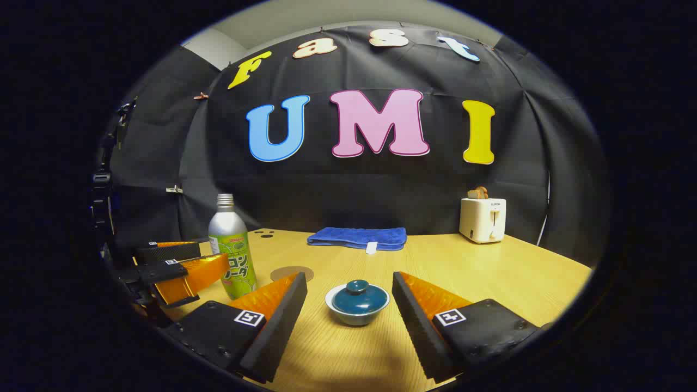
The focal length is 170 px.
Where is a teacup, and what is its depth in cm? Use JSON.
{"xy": [357, 304], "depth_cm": 16.9}
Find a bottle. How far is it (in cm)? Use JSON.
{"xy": [231, 255], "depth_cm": 19.2}
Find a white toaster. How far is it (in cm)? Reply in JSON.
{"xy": [482, 218], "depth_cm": 46.1}
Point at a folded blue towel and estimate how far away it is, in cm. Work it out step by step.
Position in the image: (358, 238)
Edges: (307, 240), (407, 240)
Apparent size = 407 - 307 = 100 px
Actual size ≈ 37.6 cm
Distance = focal length · actual size / apparent size = 170 · 37.6 / 100 = 63.9 cm
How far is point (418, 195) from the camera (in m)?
0.677
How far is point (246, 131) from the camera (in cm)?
69.3
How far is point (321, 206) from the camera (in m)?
0.766
